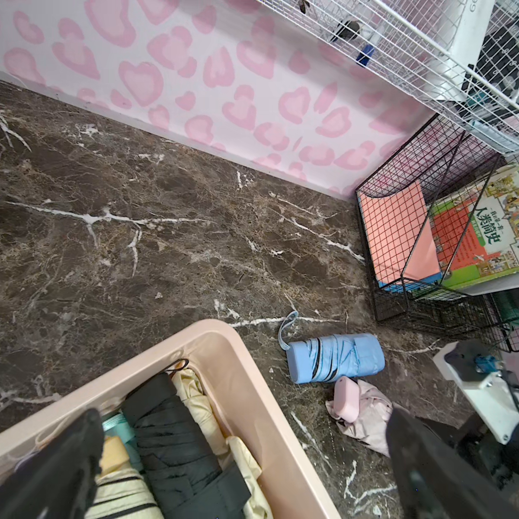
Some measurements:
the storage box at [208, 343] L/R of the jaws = Left.
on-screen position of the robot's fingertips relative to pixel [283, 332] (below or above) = Below.
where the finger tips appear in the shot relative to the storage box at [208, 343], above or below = Below.
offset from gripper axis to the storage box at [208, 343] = Left: 3.3 cm; down: 10.3 cm.
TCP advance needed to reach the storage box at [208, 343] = 15.0 cm.
